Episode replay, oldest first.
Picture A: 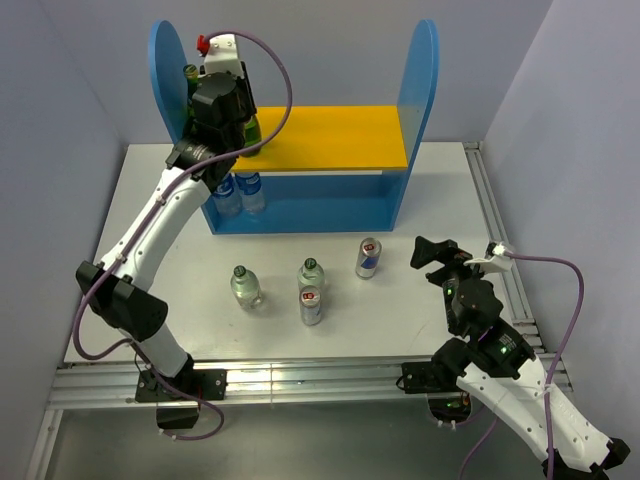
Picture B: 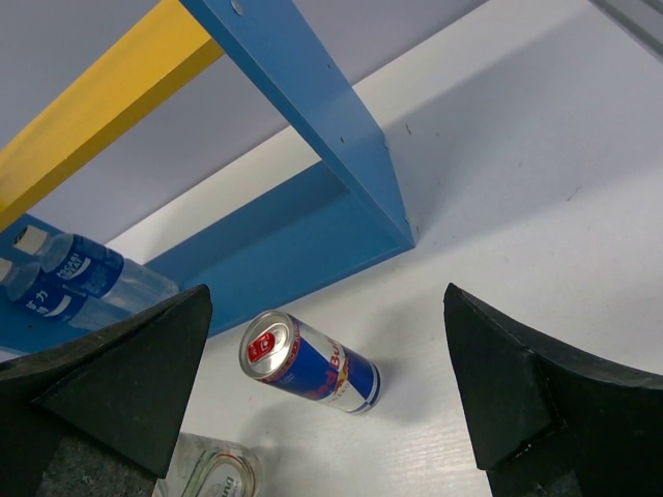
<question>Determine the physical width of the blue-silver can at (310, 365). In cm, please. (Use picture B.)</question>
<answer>4.9cm</answer>
